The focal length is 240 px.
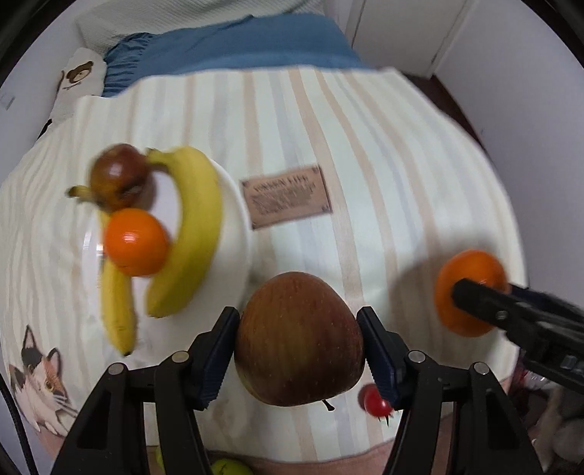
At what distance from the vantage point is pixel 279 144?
214 millimetres

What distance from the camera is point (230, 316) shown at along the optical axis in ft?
0.331

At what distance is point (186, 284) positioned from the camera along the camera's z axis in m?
0.169

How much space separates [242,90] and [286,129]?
9.0cm

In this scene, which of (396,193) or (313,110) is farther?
(313,110)

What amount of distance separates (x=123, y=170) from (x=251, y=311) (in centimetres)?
15.2

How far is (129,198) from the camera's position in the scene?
0.508ft

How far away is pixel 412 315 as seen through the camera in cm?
17.4

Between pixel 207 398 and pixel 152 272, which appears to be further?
pixel 152 272

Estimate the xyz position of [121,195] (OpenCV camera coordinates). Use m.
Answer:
(-0.135, -0.035, 0.150)

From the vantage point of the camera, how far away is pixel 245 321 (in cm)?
9.6

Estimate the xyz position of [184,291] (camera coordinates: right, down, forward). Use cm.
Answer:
(-8.5, 4.2, 16.9)

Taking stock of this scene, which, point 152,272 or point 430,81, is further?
point 430,81

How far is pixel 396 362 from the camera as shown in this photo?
0.225 feet

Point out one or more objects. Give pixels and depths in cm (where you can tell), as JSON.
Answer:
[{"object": "striped cloth", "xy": [333, 141], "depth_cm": 21.3}, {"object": "red-brown apple", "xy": [298, 339], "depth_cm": 8.2}, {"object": "printed cat", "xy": [39, 375]}, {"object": "white plate", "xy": [234, 226], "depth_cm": 18.6}]

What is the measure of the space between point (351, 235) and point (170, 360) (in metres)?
0.154

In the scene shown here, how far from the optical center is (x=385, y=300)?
17.4cm

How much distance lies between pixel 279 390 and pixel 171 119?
28.4 centimetres
